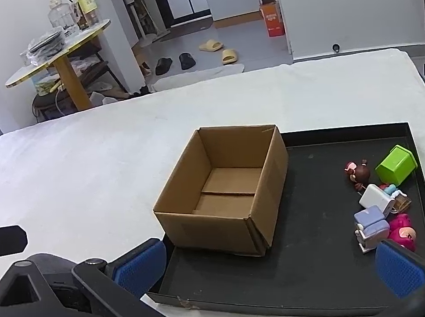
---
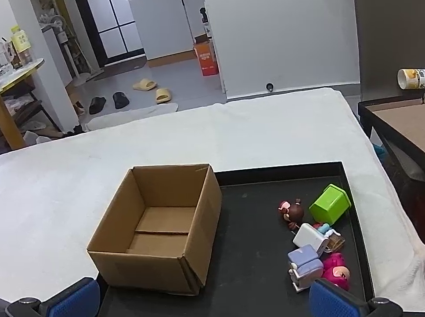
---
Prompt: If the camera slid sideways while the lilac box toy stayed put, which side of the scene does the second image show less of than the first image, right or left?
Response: left

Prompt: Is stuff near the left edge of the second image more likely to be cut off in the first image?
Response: no

